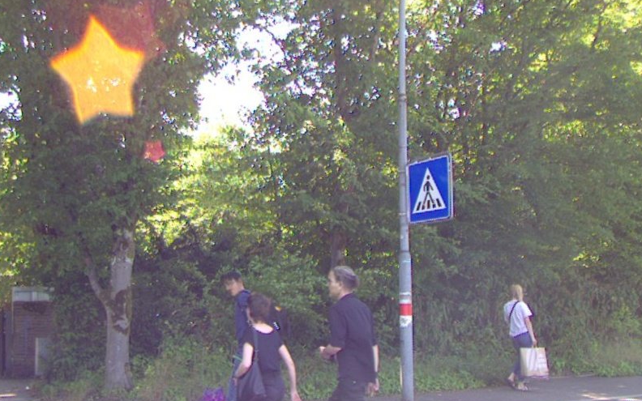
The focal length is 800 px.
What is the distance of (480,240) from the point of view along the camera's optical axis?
16.7 meters

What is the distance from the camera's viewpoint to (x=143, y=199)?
11.1 meters

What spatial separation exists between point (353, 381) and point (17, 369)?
35.8ft

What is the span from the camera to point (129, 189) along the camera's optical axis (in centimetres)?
1043

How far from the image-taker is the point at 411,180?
428 inches

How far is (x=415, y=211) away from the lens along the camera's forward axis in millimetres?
10766

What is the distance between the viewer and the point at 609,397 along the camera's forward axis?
458 inches

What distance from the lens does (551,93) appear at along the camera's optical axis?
18365mm

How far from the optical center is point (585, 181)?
57.8ft

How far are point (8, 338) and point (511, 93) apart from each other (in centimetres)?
1122

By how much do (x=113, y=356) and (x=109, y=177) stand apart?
239 cm

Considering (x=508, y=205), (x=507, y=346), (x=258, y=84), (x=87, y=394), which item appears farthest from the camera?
(x=508, y=205)

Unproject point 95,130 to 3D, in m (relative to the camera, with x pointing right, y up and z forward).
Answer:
(-3.02, 0.92, 10.43)

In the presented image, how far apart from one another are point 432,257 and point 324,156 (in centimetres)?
270

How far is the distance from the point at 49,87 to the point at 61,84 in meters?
0.70

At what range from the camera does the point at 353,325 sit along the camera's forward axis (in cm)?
683

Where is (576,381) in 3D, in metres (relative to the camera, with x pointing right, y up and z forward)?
(3.96, -2.79, 13.31)

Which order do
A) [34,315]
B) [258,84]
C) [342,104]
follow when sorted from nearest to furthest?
1. [258,84]
2. [342,104]
3. [34,315]

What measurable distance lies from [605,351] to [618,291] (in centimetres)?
298

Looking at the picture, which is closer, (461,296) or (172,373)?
(172,373)

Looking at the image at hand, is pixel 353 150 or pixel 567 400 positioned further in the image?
pixel 353 150

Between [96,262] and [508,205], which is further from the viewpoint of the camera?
[508,205]

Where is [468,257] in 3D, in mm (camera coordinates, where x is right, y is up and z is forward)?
(2696, -1055, 15666)
